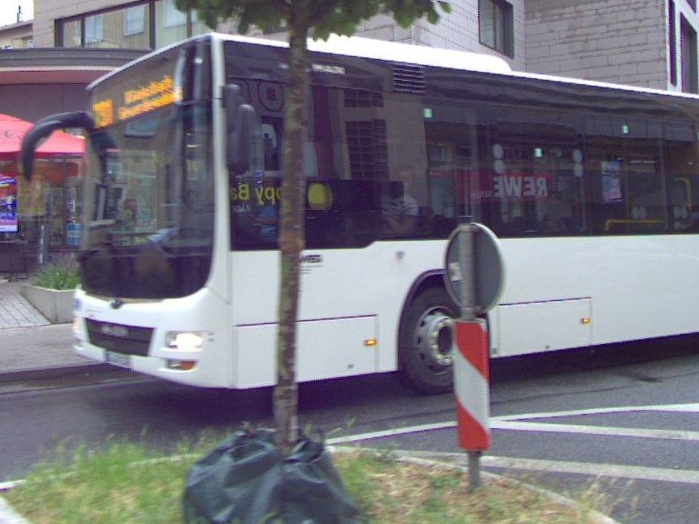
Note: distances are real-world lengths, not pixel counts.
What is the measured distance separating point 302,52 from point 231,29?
0.33 m

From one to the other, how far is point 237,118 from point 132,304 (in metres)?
2.09

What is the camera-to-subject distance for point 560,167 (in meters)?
13.1

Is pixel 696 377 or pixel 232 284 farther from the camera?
pixel 696 377

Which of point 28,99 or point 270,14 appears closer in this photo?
point 270,14

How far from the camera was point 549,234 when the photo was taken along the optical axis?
8754 millimetres

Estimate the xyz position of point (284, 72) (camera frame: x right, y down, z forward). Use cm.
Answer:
(-29, -80, 358)

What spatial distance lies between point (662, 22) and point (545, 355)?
22698 millimetres

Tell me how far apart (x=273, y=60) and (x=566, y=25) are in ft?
93.5

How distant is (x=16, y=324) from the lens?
10.9m

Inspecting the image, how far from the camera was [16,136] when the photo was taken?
1261cm

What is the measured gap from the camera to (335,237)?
23.2 feet

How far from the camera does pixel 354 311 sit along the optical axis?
708 centimetres

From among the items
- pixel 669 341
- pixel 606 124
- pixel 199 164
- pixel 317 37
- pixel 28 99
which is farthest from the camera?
pixel 28 99

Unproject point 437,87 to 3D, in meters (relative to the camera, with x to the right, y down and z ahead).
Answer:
(0.79, -1.56, 7.80)

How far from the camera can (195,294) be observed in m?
6.48

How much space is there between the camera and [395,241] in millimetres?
7347

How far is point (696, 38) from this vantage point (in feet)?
124

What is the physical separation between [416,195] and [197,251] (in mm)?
2575

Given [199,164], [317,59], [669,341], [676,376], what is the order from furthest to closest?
[669,341] > [676,376] > [199,164] > [317,59]

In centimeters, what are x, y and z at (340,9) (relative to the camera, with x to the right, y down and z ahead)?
(-5, -116, 391)

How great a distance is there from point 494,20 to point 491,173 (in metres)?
24.4
